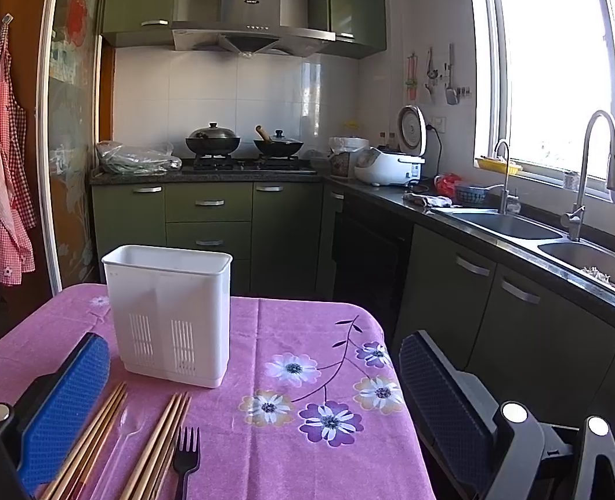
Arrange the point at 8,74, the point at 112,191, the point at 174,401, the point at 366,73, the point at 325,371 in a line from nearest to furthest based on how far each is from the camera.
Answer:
1. the point at 174,401
2. the point at 325,371
3. the point at 8,74
4. the point at 112,191
5. the point at 366,73

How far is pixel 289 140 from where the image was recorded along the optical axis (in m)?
2.085

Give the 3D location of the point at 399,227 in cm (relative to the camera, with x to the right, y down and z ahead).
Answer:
(33.8, -7.8, 127.8)

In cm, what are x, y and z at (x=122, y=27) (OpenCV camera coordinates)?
(-98.7, -125.9, 152.2)

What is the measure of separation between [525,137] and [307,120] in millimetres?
1502

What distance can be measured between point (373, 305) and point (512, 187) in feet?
2.554

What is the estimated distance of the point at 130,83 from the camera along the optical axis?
1.952 metres

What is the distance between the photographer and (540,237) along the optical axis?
1.069 m

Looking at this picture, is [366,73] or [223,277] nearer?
[223,277]

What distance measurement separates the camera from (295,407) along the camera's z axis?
39.1 centimetres

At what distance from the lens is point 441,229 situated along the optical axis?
1046mm

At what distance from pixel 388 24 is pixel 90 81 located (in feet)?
6.120

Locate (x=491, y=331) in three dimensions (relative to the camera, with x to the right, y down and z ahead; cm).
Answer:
(49.1, 21.2, 84.0)

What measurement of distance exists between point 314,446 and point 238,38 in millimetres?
2131

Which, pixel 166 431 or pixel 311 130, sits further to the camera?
pixel 311 130

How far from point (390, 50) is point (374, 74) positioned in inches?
9.42

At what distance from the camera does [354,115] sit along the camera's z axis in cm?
250.7

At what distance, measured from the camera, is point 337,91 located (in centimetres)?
241.9

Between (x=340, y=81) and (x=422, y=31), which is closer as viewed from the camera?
(x=422, y=31)

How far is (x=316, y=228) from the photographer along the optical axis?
6.782ft

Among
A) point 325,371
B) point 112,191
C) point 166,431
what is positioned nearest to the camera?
point 166,431

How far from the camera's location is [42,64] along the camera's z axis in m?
0.899

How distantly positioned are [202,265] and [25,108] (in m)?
1.221
